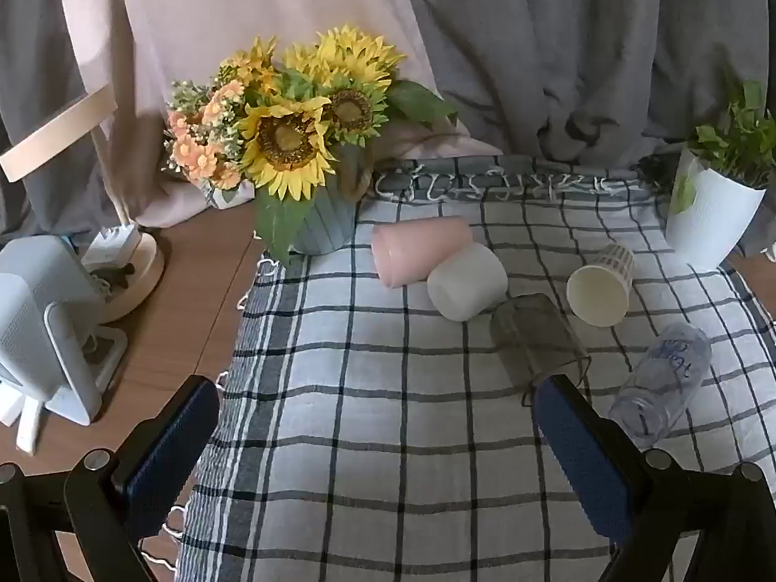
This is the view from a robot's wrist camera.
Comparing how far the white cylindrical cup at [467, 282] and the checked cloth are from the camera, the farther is the white cylindrical cup.
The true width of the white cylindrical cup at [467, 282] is 8.1 cm.
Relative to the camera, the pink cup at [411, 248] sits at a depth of 41.2 cm.
